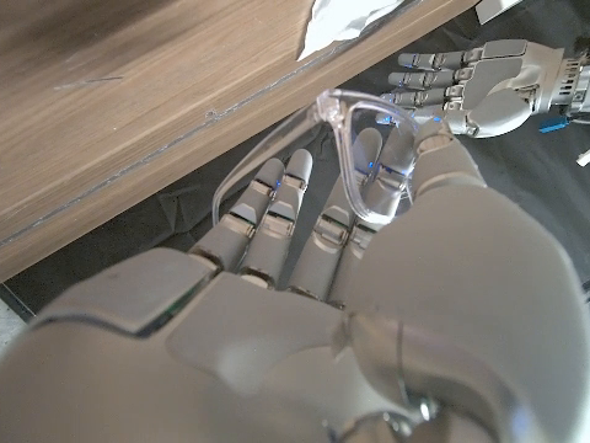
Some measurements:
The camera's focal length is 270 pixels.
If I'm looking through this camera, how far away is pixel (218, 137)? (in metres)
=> 0.478
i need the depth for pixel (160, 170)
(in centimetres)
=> 47.0
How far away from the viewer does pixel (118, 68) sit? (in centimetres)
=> 18.4
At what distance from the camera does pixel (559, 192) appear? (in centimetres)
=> 69.2
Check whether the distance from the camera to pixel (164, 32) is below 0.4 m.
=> yes
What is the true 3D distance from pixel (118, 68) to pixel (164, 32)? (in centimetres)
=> 3.6
